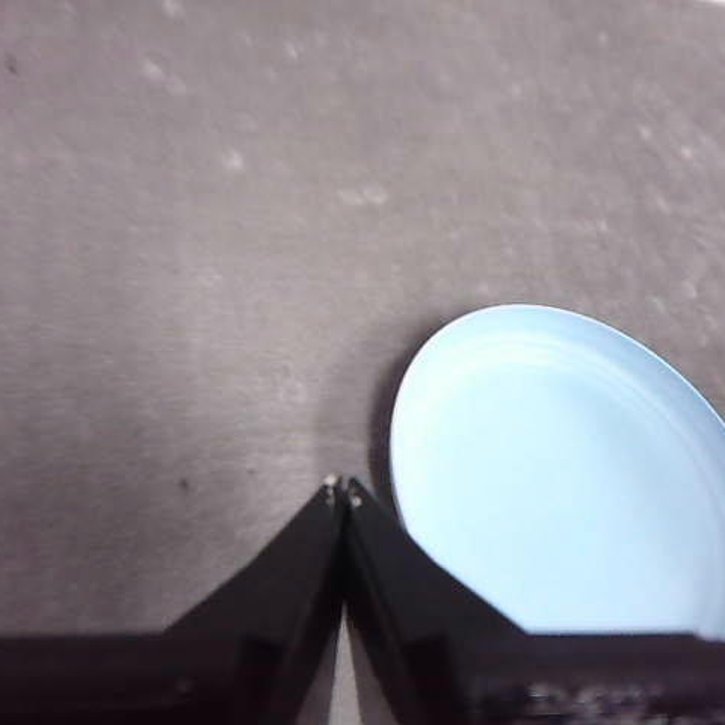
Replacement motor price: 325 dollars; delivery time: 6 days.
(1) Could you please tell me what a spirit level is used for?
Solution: A spirit level is used to check whether a surface is perfectly horizontal or vertical.
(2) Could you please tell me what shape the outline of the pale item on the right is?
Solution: Its visible outline is rounded, like an oval.
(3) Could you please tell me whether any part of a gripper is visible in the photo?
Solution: Yes, part of a gripper is visible.
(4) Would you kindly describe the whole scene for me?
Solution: A shallow, light blue dish-like object rests on a grey-brown surface and runs off the right side of the view. The dark, pointed fingers of a gripper come in from the bottom, with their tips close together beside it.
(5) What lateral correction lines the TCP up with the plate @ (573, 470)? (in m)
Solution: 0.116 m right
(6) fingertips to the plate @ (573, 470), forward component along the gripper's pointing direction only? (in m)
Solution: about 0.191 m
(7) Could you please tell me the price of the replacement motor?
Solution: The replacement motor costs 325 dollars.
